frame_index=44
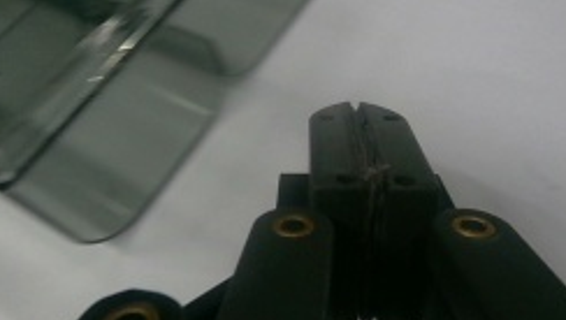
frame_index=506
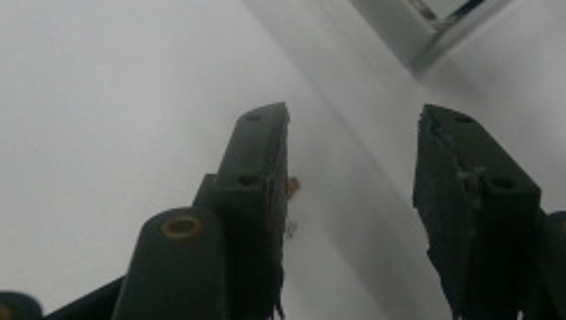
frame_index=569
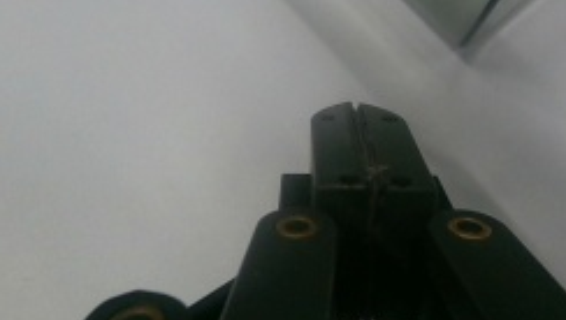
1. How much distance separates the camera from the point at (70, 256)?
140 mm
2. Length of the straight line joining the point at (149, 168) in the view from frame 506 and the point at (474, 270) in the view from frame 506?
99 mm
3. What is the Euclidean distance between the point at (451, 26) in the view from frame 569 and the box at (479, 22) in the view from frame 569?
15 mm
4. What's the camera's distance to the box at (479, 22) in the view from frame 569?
118 mm
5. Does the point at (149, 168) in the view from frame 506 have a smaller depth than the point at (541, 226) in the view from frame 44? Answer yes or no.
No
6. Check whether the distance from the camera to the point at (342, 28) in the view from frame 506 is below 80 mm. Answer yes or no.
No
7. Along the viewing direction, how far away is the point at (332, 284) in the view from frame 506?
141 mm
